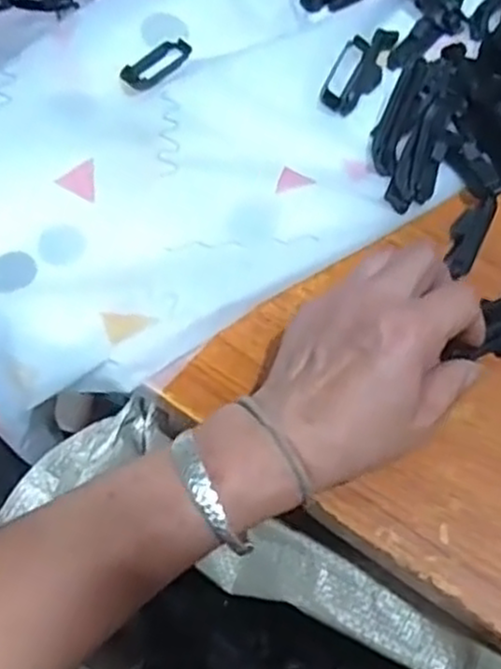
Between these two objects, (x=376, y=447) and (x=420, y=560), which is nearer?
(x=376, y=447)

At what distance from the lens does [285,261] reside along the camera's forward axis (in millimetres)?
440

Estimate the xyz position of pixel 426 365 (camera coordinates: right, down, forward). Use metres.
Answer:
(0.081, 0.014, 0.339)

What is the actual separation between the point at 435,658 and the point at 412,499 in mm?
106

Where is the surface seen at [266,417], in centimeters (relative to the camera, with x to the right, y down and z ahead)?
(0.8, 3.7, 33.7)

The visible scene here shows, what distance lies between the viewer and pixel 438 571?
0.366 m

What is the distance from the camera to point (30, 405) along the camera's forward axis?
17.63 inches

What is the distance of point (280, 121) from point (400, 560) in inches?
10.97

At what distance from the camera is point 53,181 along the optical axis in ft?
1.532

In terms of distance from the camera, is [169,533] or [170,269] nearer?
[169,533]

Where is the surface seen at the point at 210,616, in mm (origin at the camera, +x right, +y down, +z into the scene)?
(-36, 255, 674)

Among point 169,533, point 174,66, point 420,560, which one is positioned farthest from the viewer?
point 174,66

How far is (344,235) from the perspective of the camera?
44.2 centimetres

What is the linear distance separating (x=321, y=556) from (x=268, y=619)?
26.6 centimetres

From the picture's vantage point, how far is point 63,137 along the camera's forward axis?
0.474 m

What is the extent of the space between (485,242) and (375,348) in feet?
0.511

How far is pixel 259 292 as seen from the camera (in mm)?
435

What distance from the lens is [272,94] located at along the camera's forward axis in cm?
48.6

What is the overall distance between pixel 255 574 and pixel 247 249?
0.207 meters

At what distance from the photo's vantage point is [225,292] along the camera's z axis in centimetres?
43.1

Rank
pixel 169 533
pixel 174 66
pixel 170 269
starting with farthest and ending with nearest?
pixel 174 66, pixel 170 269, pixel 169 533

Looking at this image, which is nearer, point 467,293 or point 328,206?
point 467,293

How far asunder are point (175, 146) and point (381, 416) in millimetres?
226
